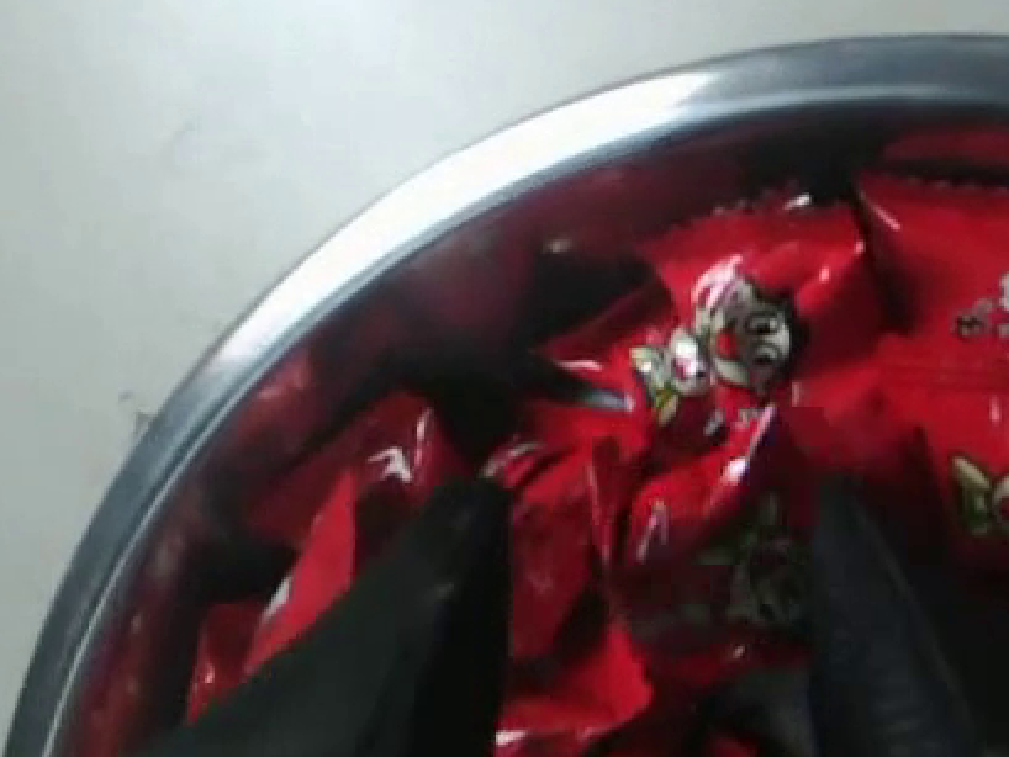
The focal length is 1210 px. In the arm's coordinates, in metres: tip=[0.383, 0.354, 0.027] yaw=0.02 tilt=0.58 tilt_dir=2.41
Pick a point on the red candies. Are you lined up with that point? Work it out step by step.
Red candies: pixel (965, 437)
Where the gripper would land: (736, 522)
Offset right in the picture ≈ 0.025 m
Offset up in the picture ≈ 0.011 m
Picture right, in the arm's axes = (cos(yaw), sin(yaw)) = (cos(0.02), sin(0.02)) = (1.000, 0.020)
Picture up, in the arm's axes = (-sin(yaw), cos(yaw)) = (-0.020, 1.000)
Move = offset right · picture right + offset up · picture up = 0.025 · (1.000, 0.020) + 0.011 · (-0.020, 1.000) = (0.025, 0.011) m
New position = tip + move = (0.383, 0.354) + (0.025, 0.011) = (0.408, 0.365) m
Distance to move = √(0.025² + 0.011²) = 0.027 m
Lined up (within 0.02 m)? 0.027 ≥ 0.02, so no
